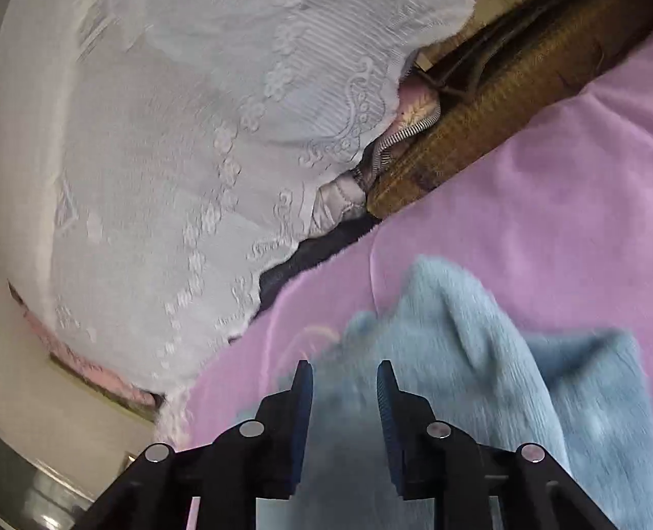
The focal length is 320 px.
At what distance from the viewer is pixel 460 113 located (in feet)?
1.084

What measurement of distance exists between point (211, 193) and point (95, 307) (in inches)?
22.50

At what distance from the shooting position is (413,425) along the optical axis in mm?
78

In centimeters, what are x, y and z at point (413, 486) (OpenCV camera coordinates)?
(2.0, 5.3, 6.0)

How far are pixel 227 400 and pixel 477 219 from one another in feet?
1.540

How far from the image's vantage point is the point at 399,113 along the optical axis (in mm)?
356

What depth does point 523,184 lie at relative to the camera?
0.554 ft

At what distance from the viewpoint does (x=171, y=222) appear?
1.777 feet

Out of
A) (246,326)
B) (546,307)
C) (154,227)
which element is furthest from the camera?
(246,326)

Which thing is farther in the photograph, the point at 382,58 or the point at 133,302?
the point at 133,302

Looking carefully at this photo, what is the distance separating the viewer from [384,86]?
1.035 feet

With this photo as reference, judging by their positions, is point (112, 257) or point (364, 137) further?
point (112, 257)

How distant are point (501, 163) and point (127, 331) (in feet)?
3.094

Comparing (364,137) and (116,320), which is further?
(116,320)

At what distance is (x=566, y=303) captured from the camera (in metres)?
0.116

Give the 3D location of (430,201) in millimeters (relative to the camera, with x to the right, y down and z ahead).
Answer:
(96, -61, 281)

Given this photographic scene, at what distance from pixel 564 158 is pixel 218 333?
733mm

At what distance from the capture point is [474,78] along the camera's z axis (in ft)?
0.961

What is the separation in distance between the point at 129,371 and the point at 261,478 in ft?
3.730

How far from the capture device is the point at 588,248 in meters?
0.114

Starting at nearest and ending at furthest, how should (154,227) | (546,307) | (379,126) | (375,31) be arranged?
(546,307) < (375,31) < (379,126) < (154,227)

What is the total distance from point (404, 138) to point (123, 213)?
539 millimetres

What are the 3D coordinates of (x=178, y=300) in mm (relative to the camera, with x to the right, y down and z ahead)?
(-338, 74, 661)
